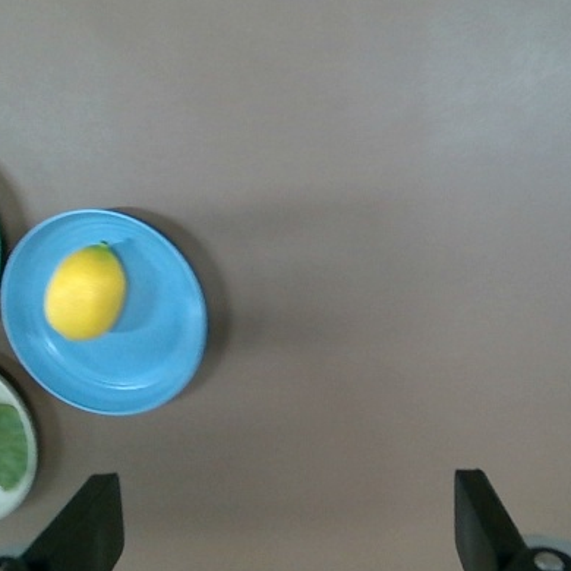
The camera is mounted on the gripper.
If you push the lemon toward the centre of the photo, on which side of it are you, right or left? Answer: Left.
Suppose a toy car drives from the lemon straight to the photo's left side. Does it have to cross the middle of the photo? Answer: No.
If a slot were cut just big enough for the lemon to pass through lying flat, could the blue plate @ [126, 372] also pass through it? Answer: No.
